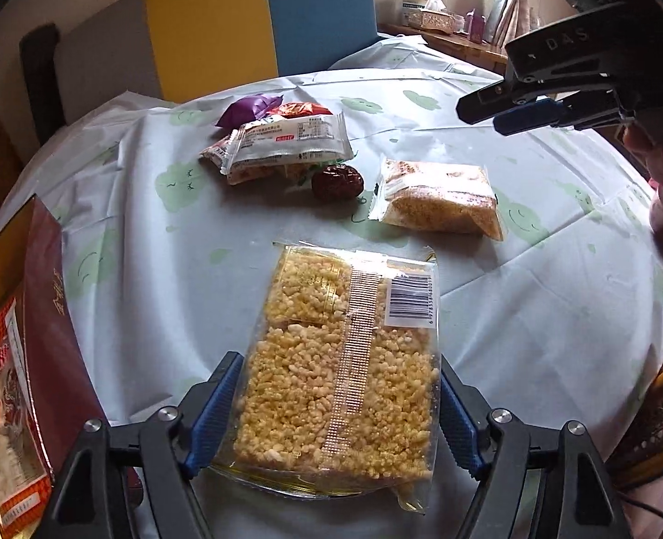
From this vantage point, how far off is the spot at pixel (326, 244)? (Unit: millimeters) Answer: 161mm
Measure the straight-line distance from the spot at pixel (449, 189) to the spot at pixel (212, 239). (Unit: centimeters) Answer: 15.0cm
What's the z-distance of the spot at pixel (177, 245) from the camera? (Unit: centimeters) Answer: 15.8cm
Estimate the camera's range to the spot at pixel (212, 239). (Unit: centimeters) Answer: 16.3cm
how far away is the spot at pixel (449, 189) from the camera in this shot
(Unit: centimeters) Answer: 16.4cm
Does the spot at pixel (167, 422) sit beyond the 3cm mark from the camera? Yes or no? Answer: Yes
